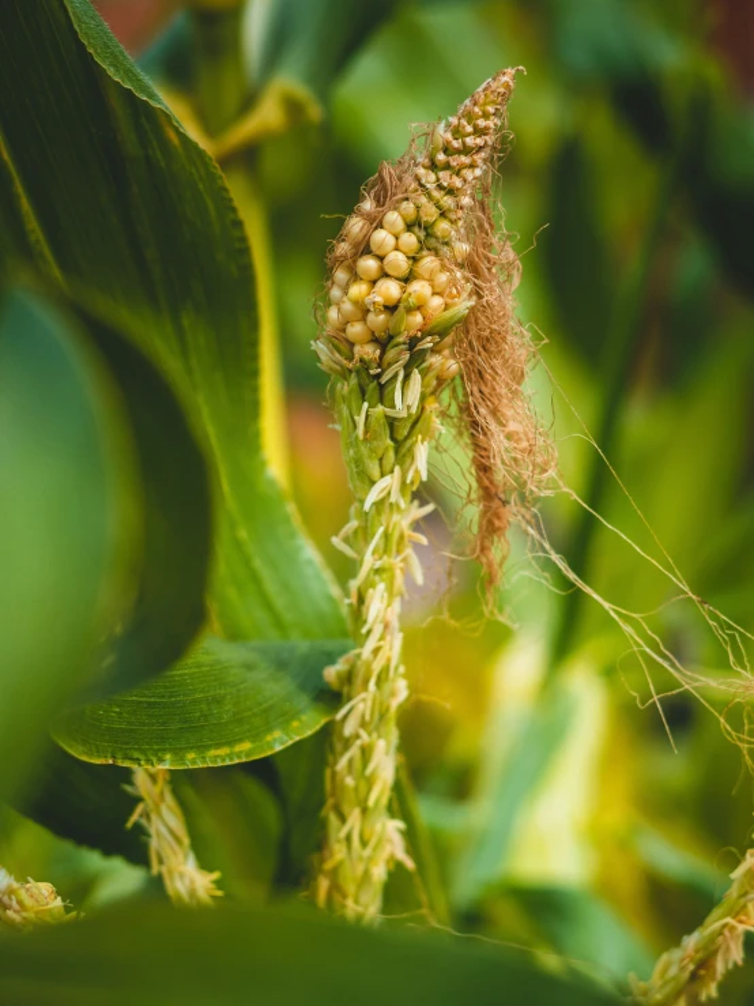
The true width of the pale yellow flower spike at (170, 840) is 1.1 cm.
The physical length of the corn cob at (388, 451) comes to roughly 19.0 cm.
The pale yellow flower spike at (170, 840) and the sunlit leaf at (211, 707) sit about 3.6 cm from each other.
As far as I can tell, the corn cob at (388, 451) is 34.8 cm from the camera.
